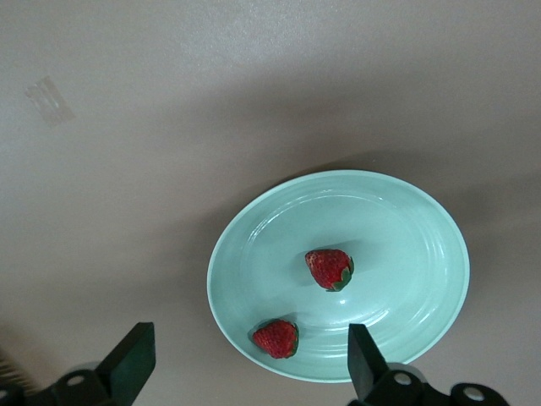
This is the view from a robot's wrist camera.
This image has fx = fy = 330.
1. Forward gap along the gripper's axis between gripper tips and the strawberry @ (331,266)? I need it in centimetres. Use a full sentence.
In the pointing direction, the distance still to close between the jaws and the strawberry @ (331,266) is 7.7 cm.
2. Operator question: how far should I jog the arm left/right and up/down to center on the strawberry @ (331,266)? I need it in centimetres. Use a full sentence.
To point right at the strawberry @ (331,266), I need to shift 5.3 cm right and 1.2 cm up.
3. How much lateral travel brings the tool tip in line with the pale mint-green plate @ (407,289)? I need it in centimetres. Use a full sentence.
The arm's lateral step to align the jaws with the pale mint-green plate is 12.1 cm right.
4. how far away is the pale mint-green plate from the camera in this shot
I need it in centimetres. Use a full sentence.
In this image, the depth of the pale mint-green plate is roughly 27.1 cm.
